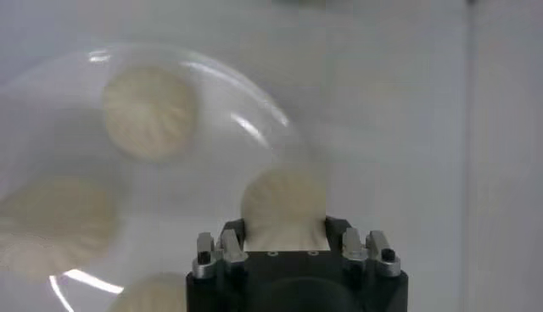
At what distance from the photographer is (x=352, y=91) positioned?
0.33 m

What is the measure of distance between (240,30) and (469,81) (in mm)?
316

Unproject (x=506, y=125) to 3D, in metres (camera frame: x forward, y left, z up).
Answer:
(0.389, -0.328, 0.050)

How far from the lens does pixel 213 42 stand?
28.9 cm

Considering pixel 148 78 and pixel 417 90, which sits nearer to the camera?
pixel 148 78

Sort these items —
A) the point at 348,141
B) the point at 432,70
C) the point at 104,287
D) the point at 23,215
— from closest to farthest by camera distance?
the point at 23,215, the point at 104,287, the point at 348,141, the point at 432,70

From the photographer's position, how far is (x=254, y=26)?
0.993 feet

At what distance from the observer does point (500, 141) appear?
38.3 centimetres

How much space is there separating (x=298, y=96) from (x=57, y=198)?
0.24 metres

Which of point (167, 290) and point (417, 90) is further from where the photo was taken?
point (417, 90)

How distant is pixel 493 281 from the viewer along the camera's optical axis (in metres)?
0.36

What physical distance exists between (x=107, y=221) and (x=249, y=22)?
24.2 centimetres

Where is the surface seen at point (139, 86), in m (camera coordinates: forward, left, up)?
(0.246, 0.119, 0.066)

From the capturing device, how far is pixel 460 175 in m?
0.36

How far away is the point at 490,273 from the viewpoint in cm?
35.7

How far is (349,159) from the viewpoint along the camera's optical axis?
319 mm

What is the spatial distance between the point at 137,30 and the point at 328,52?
20.4cm
